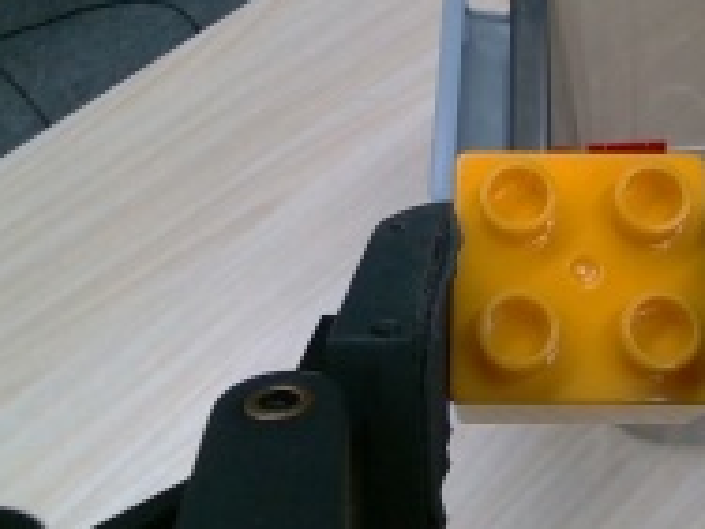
How far does the orange brick @ [583, 279] lie from the point of view of this shot?
(a) 17.9 cm
(b) 31.3 cm
(c) 10.2 cm
(c) 10.2 cm
How far does the point at [661, 170] lie from the point of view of this shot?
(a) 18.7 cm
(b) 5.7 cm
(c) 10.3 cm
(c) 10.3 cm
How far does the point at [643, 395] lie from the point of view of this shot?
(a) 29.8 cm
(b) 16.7 cm
(c) 9.3 cm
(c) 9.3 cm
How far does the point at [579, 474] lie from the point of view of this shot?
(a) 17.2 cm
(b) 27.7 cm
(b) 27.7 cm
